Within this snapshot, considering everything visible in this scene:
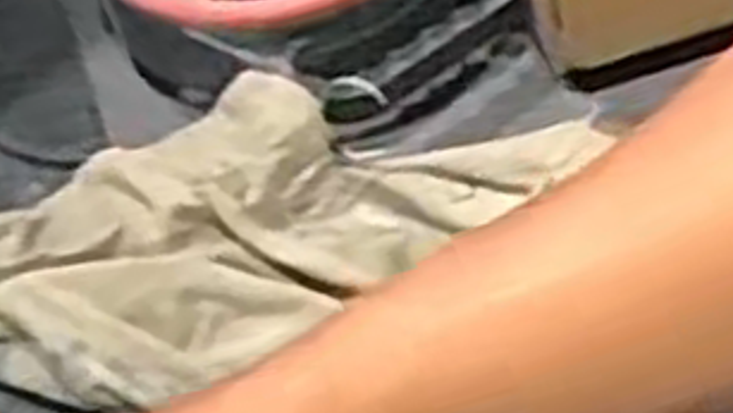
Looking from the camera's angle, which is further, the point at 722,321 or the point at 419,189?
the point at 419,189

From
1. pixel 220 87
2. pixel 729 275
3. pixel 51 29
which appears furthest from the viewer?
pixel 51 29

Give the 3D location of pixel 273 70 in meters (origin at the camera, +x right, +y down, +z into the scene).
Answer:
(-0.047, -0.069, 0.884)

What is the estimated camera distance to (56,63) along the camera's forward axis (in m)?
0.985

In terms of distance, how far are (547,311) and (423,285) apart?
0.084 feet

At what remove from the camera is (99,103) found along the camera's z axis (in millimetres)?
966

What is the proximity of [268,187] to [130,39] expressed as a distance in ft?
0.495

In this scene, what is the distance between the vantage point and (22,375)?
2.694 feet

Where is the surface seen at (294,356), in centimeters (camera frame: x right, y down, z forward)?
(-1.4, 3.0, 35.1)

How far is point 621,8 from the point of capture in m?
0.854

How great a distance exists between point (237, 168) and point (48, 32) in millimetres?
229

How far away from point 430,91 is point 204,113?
0.402 feet

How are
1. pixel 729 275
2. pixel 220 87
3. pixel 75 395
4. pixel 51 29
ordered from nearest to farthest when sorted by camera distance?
pixel 729 275 < pixel 75 395 < pixel 220 87 < pixel 51 29

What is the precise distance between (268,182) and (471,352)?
1.611ft

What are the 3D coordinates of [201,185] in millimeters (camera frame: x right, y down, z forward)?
(-77, -10, 825)

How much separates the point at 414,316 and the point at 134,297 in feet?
1.600

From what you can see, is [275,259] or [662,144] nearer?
[662,144]

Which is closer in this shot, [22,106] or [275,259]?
[275,259]

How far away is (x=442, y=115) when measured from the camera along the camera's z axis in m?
0.897

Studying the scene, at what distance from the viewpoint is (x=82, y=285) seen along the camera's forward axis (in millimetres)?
822

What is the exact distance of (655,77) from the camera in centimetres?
90.3

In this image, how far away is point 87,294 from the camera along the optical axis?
2.682ft

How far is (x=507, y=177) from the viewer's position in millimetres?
865
